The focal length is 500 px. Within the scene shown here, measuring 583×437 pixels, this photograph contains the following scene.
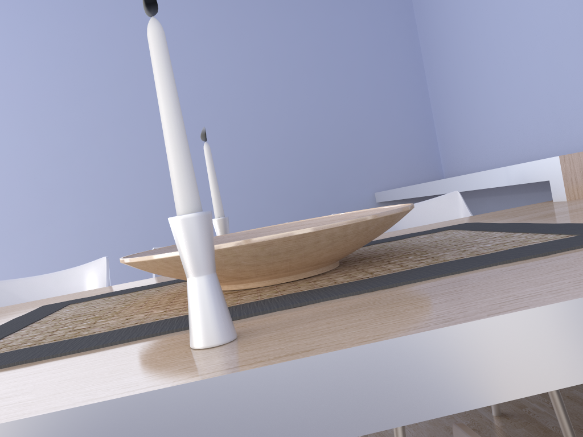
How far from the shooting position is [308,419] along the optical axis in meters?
0.38

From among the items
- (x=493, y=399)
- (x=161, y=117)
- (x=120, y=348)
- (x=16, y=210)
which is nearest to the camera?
(x=493, y=399)

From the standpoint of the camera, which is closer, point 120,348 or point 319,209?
point 120,348

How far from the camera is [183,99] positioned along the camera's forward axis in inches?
119

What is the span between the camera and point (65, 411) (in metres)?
0.36

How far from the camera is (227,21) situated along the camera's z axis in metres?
3.06

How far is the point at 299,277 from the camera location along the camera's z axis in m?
0.77

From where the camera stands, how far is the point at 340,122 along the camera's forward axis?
3.13 meters

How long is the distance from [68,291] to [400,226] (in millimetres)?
1090

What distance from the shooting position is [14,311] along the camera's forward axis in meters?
1.13

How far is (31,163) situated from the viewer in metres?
2.94

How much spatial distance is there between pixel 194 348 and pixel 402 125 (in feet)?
9.54

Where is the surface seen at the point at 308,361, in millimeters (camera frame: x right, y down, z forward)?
(12, 106, 375)

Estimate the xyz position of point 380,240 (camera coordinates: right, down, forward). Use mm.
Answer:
(206, 51, 1167)

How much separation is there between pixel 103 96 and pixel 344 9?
156 cm

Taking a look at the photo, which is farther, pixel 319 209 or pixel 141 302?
pixel 319 209

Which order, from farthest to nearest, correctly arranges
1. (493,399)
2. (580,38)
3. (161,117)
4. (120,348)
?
1. (580,38)
2. (120,348)
3. (161,117)
4. (493,399)

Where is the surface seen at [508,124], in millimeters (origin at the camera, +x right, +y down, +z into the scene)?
(1019, -440, 2370)

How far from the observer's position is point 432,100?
3156mm

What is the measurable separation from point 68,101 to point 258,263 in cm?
272

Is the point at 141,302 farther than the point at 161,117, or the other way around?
the point at 141,302

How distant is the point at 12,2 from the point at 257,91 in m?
1.50

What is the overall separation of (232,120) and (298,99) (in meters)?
0.43
